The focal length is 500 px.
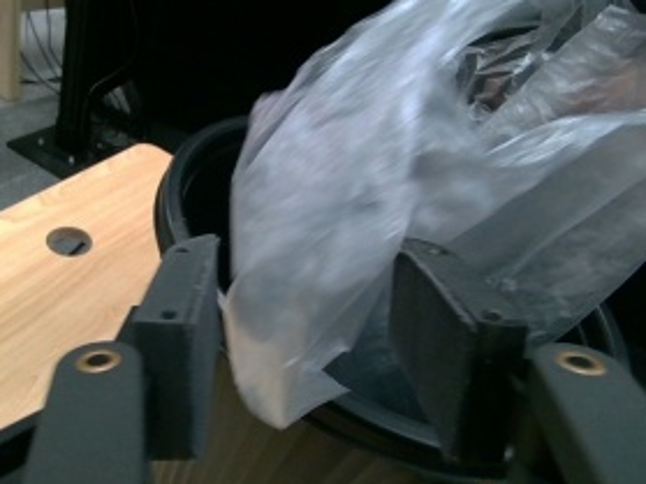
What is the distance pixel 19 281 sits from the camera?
1.542ft

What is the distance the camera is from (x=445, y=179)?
0.12m

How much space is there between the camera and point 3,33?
1.73 metres

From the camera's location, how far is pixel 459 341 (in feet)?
0.26

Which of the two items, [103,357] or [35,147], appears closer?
[103,357]

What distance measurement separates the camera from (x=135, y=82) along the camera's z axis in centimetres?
172.9

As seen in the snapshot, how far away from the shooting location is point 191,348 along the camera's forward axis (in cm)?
7.3

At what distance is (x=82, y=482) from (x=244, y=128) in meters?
0.28

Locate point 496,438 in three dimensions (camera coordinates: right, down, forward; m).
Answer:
(0.026, 0.030, 0.080)

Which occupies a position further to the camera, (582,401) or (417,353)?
(417,353)

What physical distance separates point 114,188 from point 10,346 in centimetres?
27.2

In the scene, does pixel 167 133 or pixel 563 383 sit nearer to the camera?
pixel 563 383

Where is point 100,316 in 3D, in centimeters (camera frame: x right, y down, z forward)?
(-22.2, 7.4, 47.7)

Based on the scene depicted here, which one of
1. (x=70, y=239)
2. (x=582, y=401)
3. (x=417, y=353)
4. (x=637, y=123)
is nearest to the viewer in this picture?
(x=582, y=401)

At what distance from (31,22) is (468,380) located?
89.68 inches

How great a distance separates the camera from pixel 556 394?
0.210ft

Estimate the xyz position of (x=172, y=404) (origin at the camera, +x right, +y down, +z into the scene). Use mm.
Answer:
(-23, 24, 73)

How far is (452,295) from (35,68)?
2346 mm

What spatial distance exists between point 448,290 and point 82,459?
58mm

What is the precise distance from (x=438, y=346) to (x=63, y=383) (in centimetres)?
5.7

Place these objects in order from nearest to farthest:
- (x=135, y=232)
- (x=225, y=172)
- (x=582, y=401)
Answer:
(x=582, y=401)
(x=225, y=172)
(x=135, y=232)

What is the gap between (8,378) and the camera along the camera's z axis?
39.3 cm

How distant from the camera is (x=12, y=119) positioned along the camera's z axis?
174.1 centimetres
